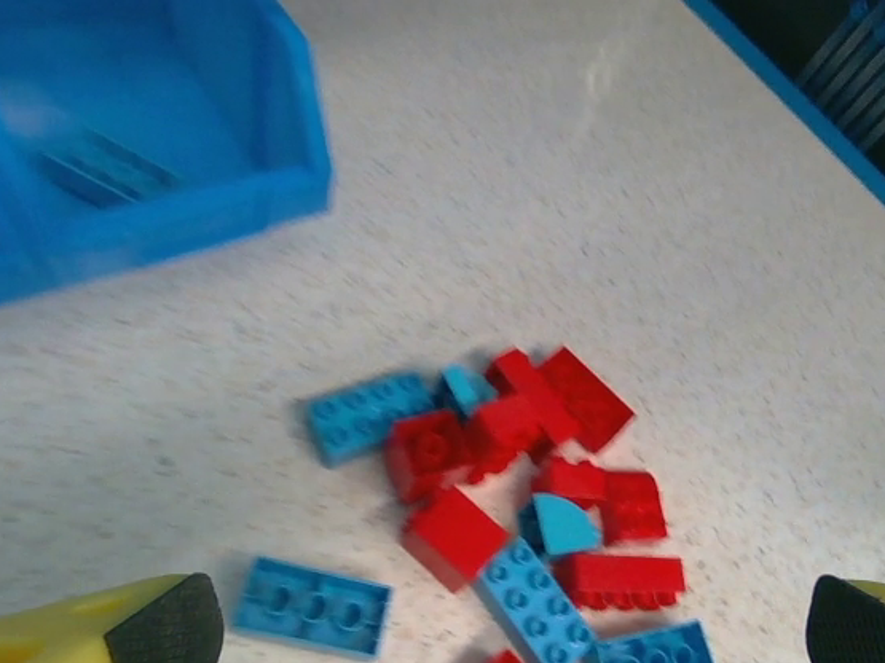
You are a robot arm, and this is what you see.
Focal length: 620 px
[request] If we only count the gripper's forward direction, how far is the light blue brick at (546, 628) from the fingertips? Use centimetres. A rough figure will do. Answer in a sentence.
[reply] In the pointing direction, the distance still to close between the jaws and the light blue brick at (546, 628) is 15 cm.
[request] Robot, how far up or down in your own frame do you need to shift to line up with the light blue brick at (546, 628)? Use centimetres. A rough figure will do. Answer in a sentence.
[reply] Aligning the fingers with the light blue brick at (546, 628), as seen in the wrist camera, takes a vertical move of 17 cm down.
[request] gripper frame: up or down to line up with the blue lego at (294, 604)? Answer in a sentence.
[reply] In gripper coordinates, pointing straight at the blue lego at (294, 604) requires the gripper to move down.
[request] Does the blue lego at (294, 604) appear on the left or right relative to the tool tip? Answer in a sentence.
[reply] With respect to the fingers, the blue lego at (294, 604) is located on the left.
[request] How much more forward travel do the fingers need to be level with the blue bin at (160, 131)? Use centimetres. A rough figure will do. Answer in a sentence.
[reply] Only counting the approach direction, the blue bin at (160, 131) is forward of the fingertip plane by 35 cm.
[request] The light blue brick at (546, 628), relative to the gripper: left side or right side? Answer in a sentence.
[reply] The lateral correction needed for the light blue brick at (546, 628) is to the right.
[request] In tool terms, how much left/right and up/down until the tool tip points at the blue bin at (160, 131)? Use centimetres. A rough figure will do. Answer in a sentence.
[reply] For the TCP to aim directly at the blue bin at (160, 131), the required in-plane correction is 23 cm left and 4 cm up.
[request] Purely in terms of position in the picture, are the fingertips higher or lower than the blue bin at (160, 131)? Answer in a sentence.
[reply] In the picture, the fingertips appear lower than the blue bin at (160, 131).
